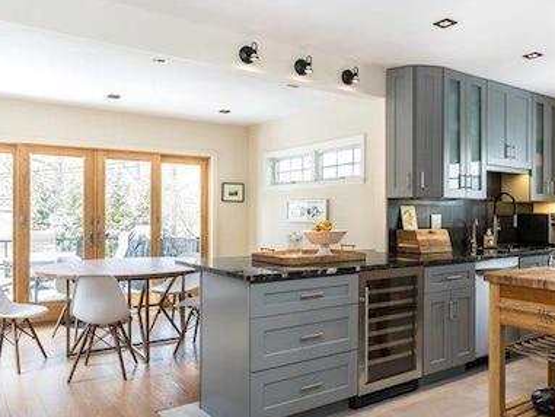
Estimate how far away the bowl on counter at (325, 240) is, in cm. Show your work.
Edge pixels: (304, 234), (346, 234)
True size ≈ 29.6 cm
Size in the image = 346 - 304 = 42 px
Focal length ≈ 500 px
Depth = focal length · true size / size in the image = 500 · 29.6 / 42 = 352.4 cm
